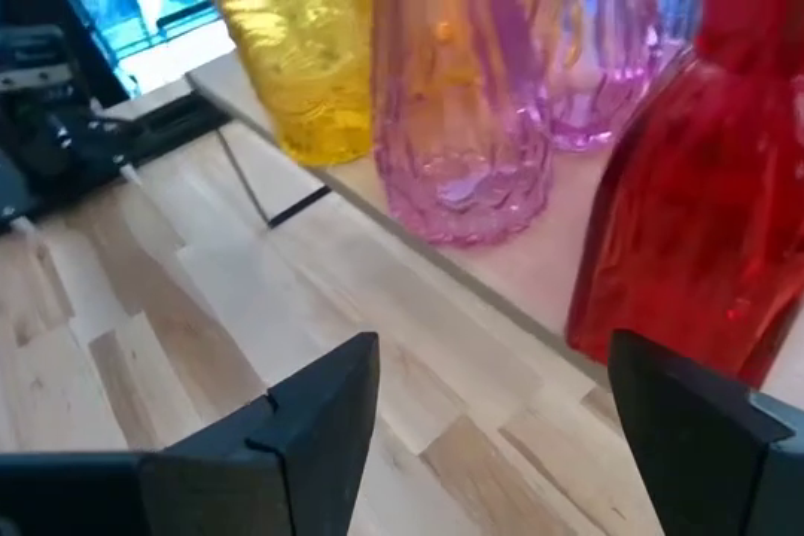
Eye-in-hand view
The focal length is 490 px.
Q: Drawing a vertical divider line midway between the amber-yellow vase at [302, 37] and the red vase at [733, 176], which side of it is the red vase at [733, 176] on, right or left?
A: Right
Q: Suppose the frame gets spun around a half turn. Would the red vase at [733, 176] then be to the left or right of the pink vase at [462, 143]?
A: Left
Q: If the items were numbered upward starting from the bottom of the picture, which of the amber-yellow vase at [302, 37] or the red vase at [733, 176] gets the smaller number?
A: The red vase
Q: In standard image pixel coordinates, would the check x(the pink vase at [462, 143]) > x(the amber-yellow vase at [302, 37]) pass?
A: Yes
